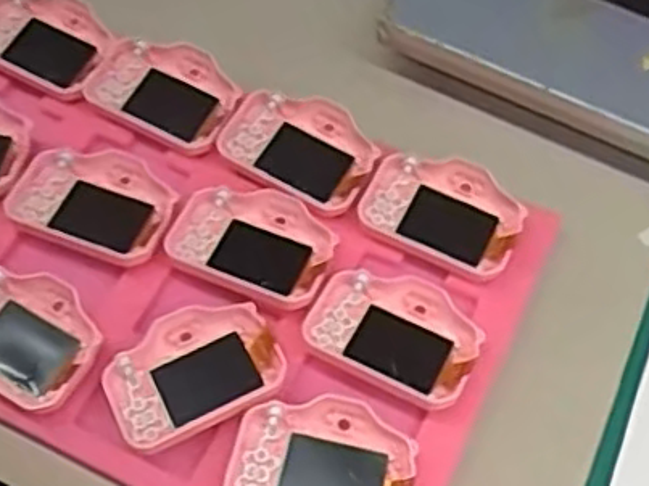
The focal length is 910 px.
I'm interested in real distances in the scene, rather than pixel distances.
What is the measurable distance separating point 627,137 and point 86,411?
1.066 ft

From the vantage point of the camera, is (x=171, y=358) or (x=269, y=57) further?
(x=269, y=57)

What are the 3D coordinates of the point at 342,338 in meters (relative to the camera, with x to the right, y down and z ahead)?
(0.009, 0.049, 0.459)

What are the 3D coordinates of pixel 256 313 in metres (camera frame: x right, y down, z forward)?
(-0.034, 0.036, 0.460)

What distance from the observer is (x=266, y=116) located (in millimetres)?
515

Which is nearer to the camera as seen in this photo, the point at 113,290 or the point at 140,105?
the point at 113,290

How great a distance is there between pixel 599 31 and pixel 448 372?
21.1 cm

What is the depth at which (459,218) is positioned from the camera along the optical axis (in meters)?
0.49

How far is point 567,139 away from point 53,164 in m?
0.29

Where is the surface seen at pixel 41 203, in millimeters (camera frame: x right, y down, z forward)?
(-155, -22, 499)

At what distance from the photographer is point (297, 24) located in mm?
678

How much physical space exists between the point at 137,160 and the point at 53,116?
0.229ft

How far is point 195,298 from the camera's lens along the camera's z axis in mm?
479

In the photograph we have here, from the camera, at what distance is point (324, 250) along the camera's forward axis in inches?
18.82

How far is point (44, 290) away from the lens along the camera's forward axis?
1.516 ft

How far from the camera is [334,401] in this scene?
43.3 centimetres

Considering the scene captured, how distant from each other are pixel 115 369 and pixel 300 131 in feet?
0.56

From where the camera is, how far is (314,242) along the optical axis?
1.584 ft

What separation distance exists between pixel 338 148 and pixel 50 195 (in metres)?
0.16

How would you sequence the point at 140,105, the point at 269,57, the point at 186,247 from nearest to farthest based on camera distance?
1. the point at 186,247
2. the point at 140,105
3. the point at 269,57

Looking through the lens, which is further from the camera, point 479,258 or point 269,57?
point 269,57

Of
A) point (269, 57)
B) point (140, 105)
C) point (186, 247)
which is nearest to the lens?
point (186, 247)

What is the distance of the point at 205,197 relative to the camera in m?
0.49
